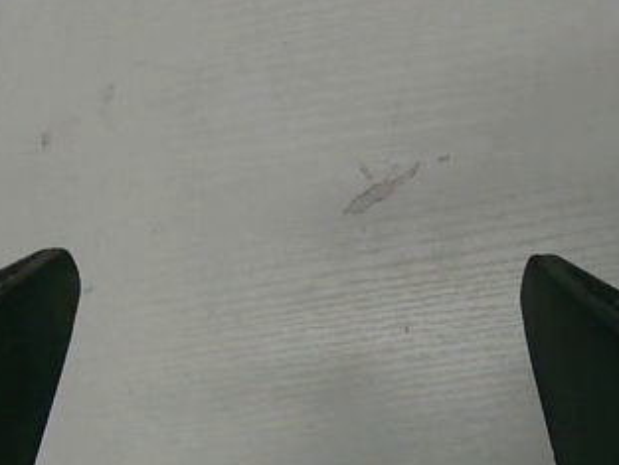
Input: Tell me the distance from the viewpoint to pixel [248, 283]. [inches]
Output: 10.2
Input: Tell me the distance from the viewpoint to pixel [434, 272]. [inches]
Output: 9.6
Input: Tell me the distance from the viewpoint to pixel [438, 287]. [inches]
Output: 9.5
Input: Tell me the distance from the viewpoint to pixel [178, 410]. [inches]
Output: 10.1
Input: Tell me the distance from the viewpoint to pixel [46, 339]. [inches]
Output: 5.5
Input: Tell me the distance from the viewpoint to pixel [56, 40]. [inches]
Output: 11.9
